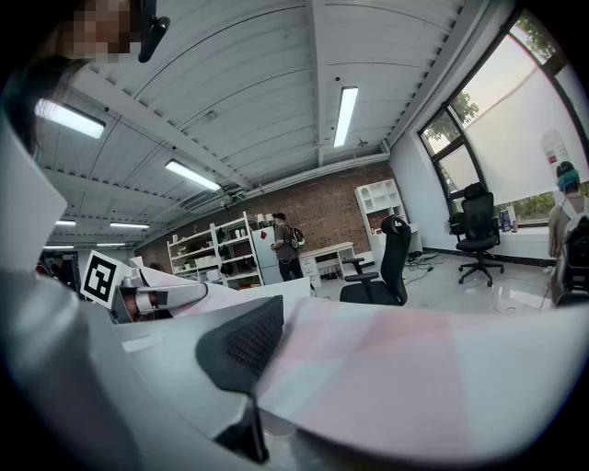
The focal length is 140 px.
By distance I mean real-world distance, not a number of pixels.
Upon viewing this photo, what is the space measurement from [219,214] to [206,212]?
49.7cm

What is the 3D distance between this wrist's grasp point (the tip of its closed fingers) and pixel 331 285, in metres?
2.972

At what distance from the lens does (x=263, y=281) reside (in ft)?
9.711

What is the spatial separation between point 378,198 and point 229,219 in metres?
4.018

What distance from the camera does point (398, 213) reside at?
3000mm

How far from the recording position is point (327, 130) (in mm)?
2242

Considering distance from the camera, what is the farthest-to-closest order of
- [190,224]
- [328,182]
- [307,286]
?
[190,224], [328,182], [307,286]

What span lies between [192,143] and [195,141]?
68 millimetres

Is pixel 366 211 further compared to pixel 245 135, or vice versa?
pixel 366 211

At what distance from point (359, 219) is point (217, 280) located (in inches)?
149.21

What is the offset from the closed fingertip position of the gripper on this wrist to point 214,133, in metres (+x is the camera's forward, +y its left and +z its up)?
(1.567, 1.197, 1.506)

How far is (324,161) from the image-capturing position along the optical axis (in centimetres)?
334.2

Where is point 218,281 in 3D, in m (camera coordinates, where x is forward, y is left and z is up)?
(3.047, 1.871, -1.246)

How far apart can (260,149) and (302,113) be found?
1.010 meters

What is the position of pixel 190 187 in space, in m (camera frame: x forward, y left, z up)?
(2.758, 2.482, 1.021)

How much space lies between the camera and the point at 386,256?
123.8 centimetres

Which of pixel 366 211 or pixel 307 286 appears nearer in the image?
pixel 307 286

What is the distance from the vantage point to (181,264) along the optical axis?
11.404 feet

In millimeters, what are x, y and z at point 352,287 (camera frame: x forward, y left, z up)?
(1389, -621, -624)

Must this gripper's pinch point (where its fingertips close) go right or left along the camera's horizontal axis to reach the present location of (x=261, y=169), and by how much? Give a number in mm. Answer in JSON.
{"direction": "left", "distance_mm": 776}

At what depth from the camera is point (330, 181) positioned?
11.198 ft

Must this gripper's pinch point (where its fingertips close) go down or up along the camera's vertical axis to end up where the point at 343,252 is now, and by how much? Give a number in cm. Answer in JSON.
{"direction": "down", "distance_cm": 46.0}

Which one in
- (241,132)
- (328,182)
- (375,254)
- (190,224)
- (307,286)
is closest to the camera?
(307,286)

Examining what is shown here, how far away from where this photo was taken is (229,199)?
11.306ft

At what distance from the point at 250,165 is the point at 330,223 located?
7.547ft

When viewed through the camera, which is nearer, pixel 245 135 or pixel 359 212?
pixel 245 135

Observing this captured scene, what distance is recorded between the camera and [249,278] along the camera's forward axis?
11.369 ft
